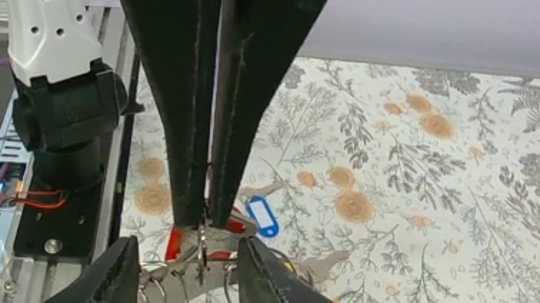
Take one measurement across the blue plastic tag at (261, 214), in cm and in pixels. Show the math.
True size ≈ 4.6 cm
Opposite edges: (252, 196), (272, 236)
Size in the image = √((272 − 252)² + (236 − 196)²) = 45 px
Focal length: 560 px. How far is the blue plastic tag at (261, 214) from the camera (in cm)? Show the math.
Depth = focal length × true size / size in the image = 560 × 4.6 / 45 = 57.2 cm
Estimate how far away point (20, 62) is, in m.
0.418
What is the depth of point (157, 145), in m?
0.602
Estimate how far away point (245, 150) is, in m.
0.136
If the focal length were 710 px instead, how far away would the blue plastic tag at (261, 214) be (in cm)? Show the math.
Depth = focal length × true size / size in the image = 710 × 4.6 / 45 = 72.6 cm
